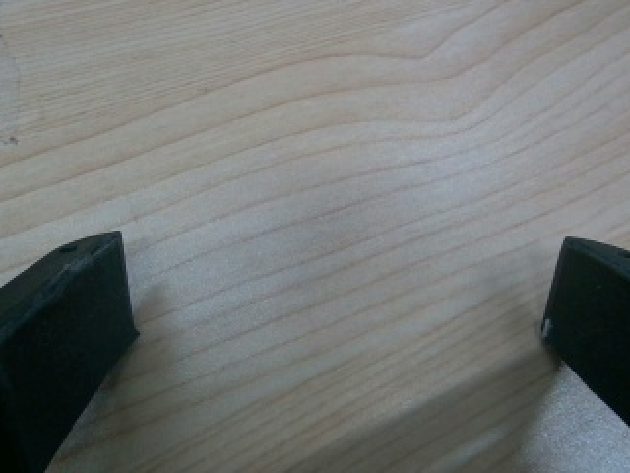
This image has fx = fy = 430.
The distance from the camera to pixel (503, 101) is 12.9 centimeters.
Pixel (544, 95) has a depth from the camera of 13.1 centimeters.
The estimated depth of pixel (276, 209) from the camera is 11.1 centimeters.
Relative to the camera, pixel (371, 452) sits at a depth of 8.9 centimeters.
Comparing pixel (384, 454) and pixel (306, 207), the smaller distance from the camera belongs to pixel (384, 454).
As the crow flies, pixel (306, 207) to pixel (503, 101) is 6.9 centimeters.
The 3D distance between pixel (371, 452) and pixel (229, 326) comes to 4.1 centimeters.
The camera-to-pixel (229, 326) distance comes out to 9.8 centimeters.
